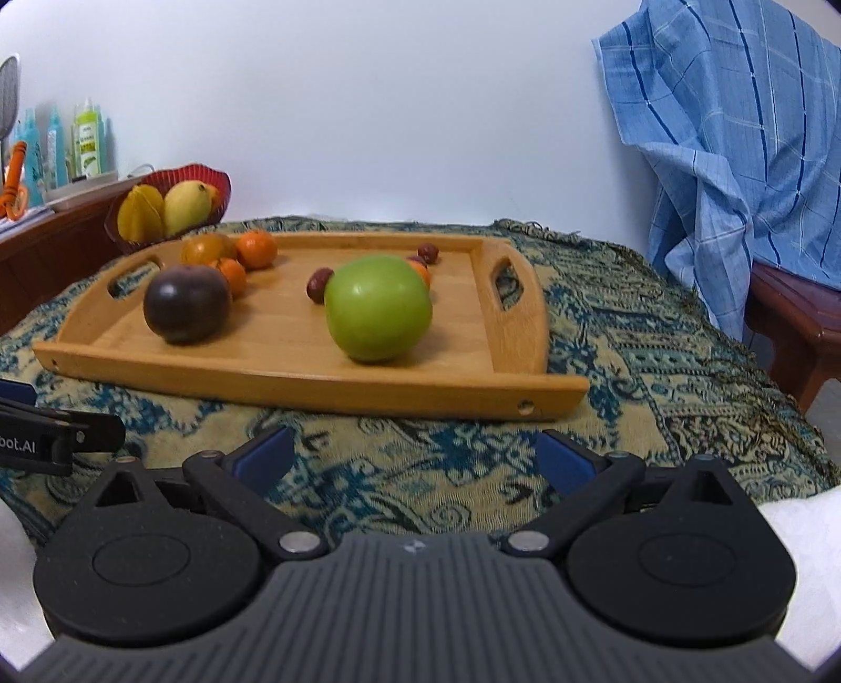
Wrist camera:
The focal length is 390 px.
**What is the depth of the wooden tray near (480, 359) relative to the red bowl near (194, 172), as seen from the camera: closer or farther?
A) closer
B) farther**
A

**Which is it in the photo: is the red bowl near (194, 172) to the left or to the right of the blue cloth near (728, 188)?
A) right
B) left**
B

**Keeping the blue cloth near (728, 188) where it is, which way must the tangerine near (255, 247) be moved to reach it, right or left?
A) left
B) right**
B

